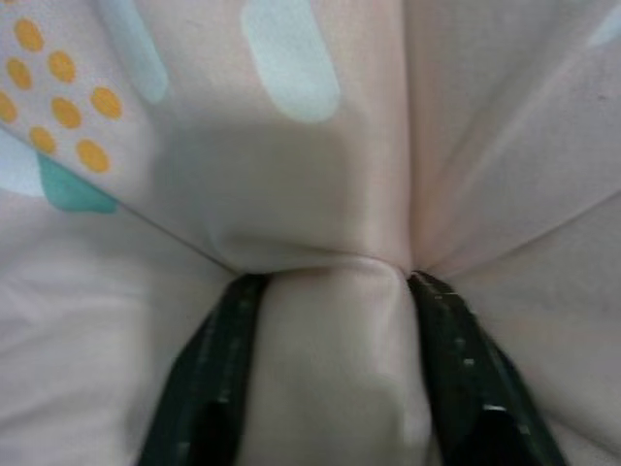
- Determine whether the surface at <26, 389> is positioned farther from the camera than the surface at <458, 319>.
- Yes.
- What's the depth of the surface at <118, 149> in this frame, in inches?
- Around 4 in.
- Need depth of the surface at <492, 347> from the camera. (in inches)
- Around 3 in.
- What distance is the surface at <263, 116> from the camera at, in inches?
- Around 3 in.
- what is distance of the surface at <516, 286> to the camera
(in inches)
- Around 3 in.
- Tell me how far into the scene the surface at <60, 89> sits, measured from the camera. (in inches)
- Around 3 in.
